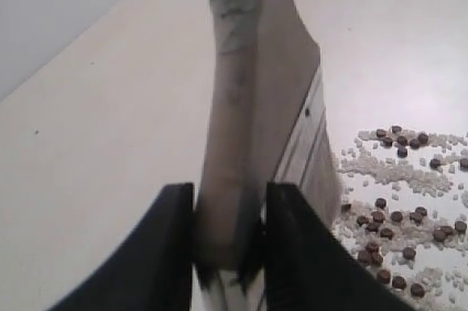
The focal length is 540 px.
As seen in the photo, from the beans at <441, 229> the gripper is off to the left.
Compared with the beans at <441, 229>, the brush at <248, 59> sits to the left in the photo.
The answer for where the beans at <441, 229> is vertically in the image relative to the brush at <248, 59> is down.
